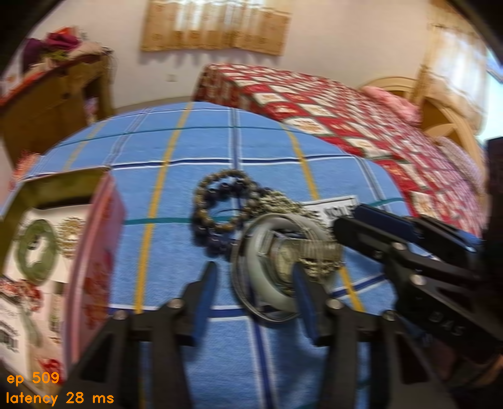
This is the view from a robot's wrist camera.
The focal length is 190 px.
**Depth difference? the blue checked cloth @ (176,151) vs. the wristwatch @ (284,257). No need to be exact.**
My estimate is 8 centimeters.

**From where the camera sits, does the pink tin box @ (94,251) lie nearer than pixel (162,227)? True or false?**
true

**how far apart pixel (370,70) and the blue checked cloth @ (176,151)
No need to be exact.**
It's about 259 centimeters.

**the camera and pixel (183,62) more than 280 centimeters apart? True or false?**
false

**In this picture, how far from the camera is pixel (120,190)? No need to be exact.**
About 16 centimeters.

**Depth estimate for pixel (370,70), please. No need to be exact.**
Looks like 149 centimeters.

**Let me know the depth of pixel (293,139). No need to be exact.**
Around 25 centimeters.

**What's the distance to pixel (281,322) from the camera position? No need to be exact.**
Around 11 centimeters.

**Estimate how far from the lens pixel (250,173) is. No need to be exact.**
Looks like 20 centimeters.

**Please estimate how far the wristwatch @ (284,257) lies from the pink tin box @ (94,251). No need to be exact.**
I'd say 13 centimeters.

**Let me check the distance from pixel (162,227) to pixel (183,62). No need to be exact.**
Roughly 212 centimeters in a straight line.

